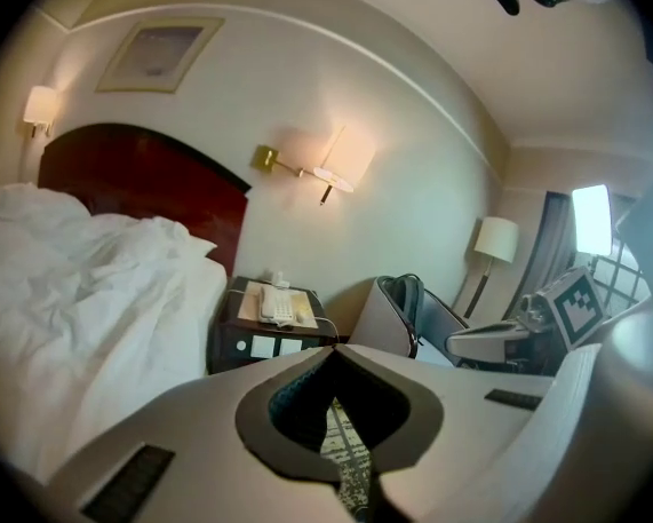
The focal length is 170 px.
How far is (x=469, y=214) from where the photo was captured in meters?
1.42

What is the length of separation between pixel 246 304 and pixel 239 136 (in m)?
0.87

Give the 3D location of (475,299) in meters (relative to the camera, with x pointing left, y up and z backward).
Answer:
(-1.574, -0.414, -1.473)

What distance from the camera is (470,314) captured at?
1.50 m

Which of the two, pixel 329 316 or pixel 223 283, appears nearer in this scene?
pixel 223 283

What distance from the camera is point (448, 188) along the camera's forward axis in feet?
4.04

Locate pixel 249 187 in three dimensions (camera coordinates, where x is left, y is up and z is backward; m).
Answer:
(0.413, 0.397, -0.846)

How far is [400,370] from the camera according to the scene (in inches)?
2.73

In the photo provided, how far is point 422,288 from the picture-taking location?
45.40 inches

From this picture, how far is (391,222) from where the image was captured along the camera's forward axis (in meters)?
1.18

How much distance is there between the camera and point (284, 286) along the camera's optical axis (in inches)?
40.88

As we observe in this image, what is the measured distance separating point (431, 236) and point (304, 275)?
1.11 metres

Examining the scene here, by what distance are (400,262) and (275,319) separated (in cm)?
105.7

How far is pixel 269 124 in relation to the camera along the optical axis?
0.76 m

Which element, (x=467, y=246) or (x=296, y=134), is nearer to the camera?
(x=296, y=134)

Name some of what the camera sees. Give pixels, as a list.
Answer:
- floor lamp [496, 242]

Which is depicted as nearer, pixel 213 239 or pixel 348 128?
pixel 348 128

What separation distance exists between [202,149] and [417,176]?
1.40m
